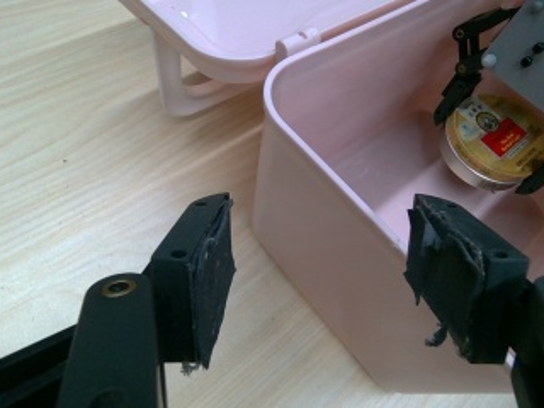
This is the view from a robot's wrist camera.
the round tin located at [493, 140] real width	6.4 centimetres
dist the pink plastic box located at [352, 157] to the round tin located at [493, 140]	10.0 centimetres
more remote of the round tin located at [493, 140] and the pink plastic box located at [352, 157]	The pink plastic box
